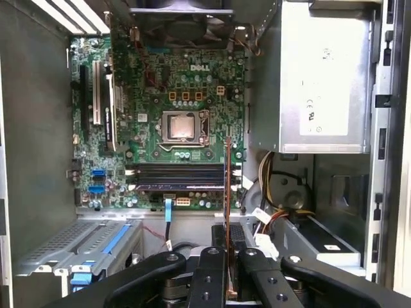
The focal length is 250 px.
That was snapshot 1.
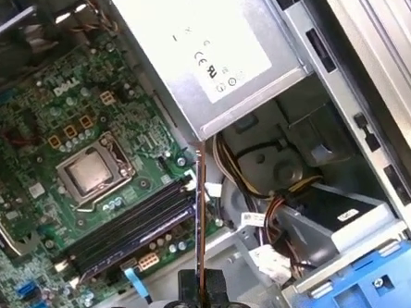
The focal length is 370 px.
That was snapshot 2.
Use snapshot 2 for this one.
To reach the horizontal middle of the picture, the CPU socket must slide right.
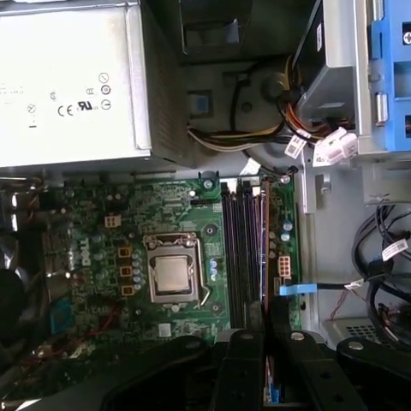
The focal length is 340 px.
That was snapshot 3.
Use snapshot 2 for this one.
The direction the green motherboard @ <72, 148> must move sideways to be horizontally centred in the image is right.
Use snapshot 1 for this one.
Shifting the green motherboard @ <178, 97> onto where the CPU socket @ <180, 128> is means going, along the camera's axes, 0.3 cm right, 4.4 cm down and 0.1 cm back.
